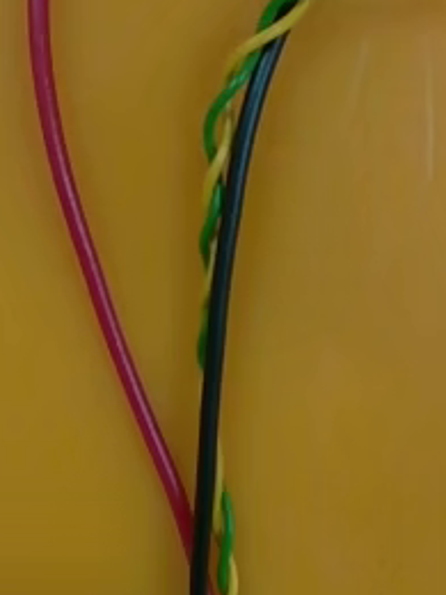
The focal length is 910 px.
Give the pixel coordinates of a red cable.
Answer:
[42,8]

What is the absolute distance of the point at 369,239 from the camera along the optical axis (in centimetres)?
8.7

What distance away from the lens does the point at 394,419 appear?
0.294 ft

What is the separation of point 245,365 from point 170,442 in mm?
11

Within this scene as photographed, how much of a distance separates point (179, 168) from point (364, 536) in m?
0.04

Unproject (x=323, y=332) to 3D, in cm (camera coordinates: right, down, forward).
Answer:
(1.0, 0.3, 8.8)

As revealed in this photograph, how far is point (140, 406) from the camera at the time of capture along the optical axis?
8.8 cm

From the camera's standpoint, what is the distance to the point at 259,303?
3.43 inches

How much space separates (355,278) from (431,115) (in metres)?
0.02

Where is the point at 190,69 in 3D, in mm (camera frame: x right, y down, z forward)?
(-3, -21, 84)

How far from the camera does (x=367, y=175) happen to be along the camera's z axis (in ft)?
0.28

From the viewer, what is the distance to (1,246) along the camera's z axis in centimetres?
8.5

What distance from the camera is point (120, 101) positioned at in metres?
0.08

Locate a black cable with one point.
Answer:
(225, 241)

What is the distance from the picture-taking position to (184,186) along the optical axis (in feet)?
0.28

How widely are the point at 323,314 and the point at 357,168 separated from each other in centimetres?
1.4
